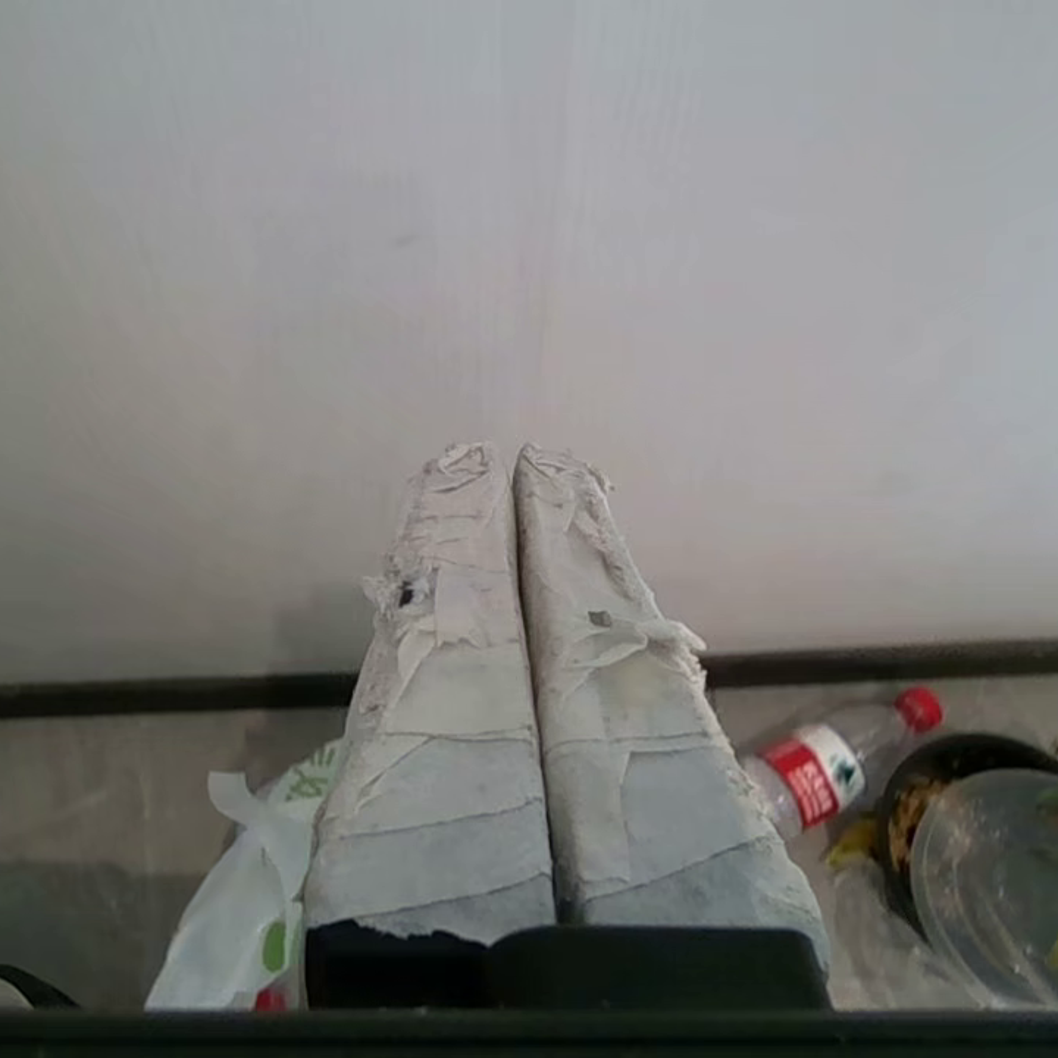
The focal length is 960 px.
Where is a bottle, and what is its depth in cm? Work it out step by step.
Pixel: (810, 769)
Edge pixels: (829, 713), (865, 780)
Span in the image = sqrt((865 - 829)**2 + (780 - 713)**2) = 76 px
Physical span ~ 5.4 cm
Depth = focal length * physical span / span in the image = 960 * 5.4 / 76 = 68.2 cm
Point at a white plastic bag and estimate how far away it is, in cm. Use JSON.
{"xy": [235, 949], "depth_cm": 44.9}
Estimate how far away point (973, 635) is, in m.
0.740
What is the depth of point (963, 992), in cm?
63.6
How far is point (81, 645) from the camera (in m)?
0.705
